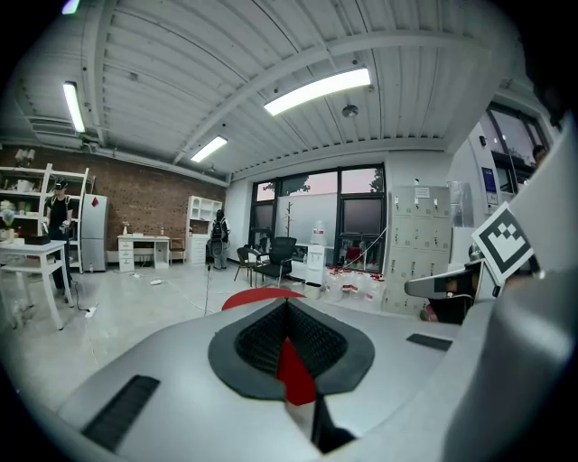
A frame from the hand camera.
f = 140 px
Say the depth of point column 349, row 217. In cm, please. Format: JSON -> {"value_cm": 261}
Please tell me the depth of point column 250, row 112 as seen from the camera. In cm, please. Format: JSON -> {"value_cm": 164}
Would you say point column 235, row 208 or point column 359, row 165 is farther from the camera? Format: JSON -> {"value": "point column 235, row 208"}
Which of point column 278, row 263 and point column 405, row 269 is the camera farther from? Format: JSON -> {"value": "point column 278, row 263"}
I need the actual distance from point column 250, row 112 to point column 349, row 217, not the on-screen one. In cm, please. Format: JSON -> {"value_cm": 259}
Depth of point column 329, row 116 from the viewer? In cm, please. Format: JSON -> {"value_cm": 165}
